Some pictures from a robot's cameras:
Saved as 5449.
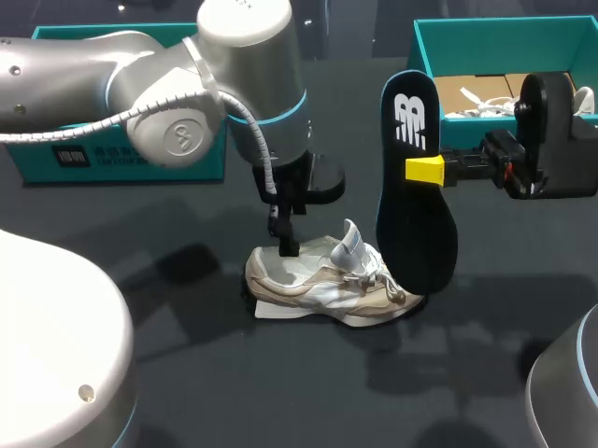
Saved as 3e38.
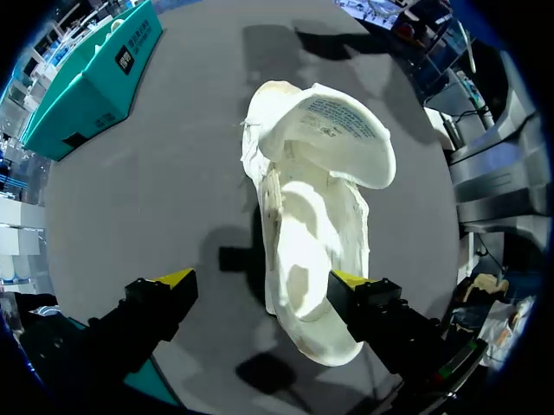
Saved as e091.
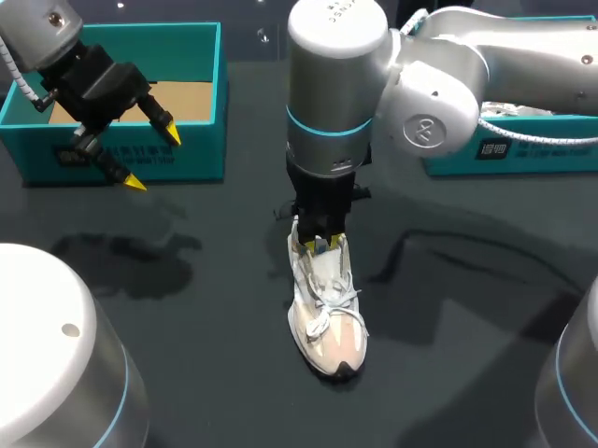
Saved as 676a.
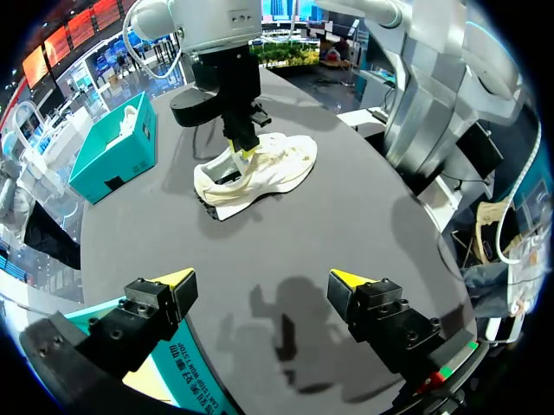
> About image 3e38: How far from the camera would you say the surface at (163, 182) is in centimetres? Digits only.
21.2
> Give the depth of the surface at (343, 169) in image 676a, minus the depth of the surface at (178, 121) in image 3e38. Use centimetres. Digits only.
20.4
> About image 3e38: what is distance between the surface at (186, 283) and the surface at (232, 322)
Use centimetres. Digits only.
14.5
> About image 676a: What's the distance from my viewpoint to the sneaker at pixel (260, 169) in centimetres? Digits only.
32.9
